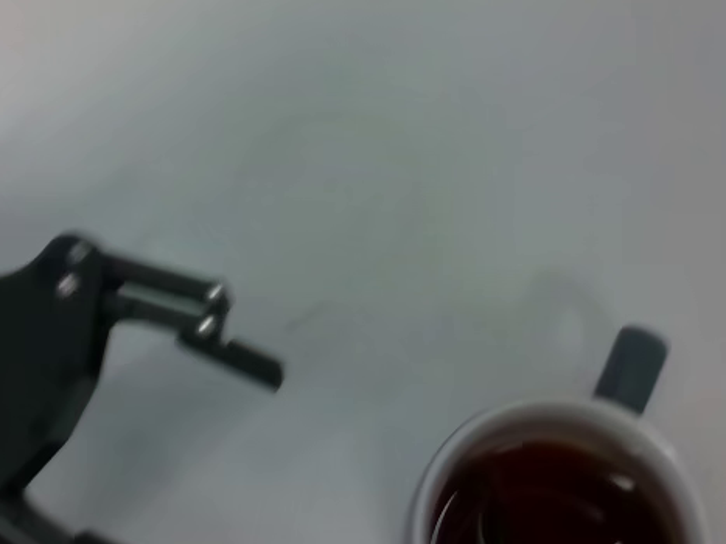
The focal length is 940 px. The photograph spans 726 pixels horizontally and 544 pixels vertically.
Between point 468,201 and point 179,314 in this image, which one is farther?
point 468,201

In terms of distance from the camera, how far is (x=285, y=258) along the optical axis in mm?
396

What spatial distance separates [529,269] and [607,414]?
0.357ft

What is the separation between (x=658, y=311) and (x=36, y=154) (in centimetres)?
28.0

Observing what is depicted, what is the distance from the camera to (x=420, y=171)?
40.4cm

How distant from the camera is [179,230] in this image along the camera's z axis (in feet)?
1.33

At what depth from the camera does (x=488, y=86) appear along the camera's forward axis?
41.6cm

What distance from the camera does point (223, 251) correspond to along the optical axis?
400mm

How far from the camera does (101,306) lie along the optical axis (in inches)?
10.73

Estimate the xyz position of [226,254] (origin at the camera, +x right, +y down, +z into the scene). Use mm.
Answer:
(-58, -8, 399)

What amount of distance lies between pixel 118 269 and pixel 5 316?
0.03 metres

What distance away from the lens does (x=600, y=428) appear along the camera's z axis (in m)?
0.29

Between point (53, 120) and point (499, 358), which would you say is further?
point (53, 120)

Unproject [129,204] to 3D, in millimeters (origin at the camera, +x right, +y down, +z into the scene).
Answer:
(-103, -30, 414)

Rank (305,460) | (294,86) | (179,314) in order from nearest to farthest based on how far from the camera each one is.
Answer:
(179,314)
(305,460)
(294,86)

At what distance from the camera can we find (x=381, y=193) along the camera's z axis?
1.319ft

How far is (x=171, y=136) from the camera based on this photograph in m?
0.42

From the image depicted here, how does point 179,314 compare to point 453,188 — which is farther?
point 453,188

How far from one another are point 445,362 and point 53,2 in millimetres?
268

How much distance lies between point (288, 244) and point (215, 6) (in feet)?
0.44

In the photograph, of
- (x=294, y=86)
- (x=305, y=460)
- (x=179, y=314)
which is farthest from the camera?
(x=294, y=86)

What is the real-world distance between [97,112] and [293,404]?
0.17 metres

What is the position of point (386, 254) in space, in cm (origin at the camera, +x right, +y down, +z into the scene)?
(1.0, -0.7, 39.1)
